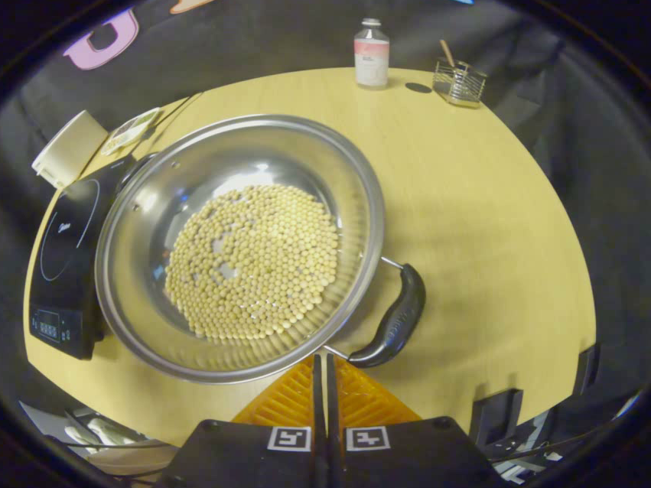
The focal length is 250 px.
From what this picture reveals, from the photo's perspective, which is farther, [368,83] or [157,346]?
[368,83]

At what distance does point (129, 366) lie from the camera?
0.193 m

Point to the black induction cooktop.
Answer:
[61, 246]

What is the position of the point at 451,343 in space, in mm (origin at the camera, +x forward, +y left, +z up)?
(189, -118, -102)

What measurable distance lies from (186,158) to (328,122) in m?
0.220

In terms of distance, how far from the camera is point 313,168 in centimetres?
25.0

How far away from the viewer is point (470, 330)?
0.192 metres

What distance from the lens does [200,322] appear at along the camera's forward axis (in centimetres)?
21.1

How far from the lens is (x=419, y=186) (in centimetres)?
27.2

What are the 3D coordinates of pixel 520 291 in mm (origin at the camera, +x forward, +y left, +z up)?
(204, -217, -54)

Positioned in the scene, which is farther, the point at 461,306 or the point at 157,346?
the point at 461,306

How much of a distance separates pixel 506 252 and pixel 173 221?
0.398m

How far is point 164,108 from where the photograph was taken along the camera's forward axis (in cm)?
46.4

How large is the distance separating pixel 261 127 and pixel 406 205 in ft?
0.623

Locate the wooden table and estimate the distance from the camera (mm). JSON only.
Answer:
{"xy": [483, 209], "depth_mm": 252}

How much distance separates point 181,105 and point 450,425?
2.448ft

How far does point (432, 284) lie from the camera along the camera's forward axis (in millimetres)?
218

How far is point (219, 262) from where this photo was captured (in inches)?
9.47

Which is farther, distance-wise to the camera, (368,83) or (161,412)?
(368,83)

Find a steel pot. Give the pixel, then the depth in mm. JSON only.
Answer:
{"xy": [138, 209], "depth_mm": 233}
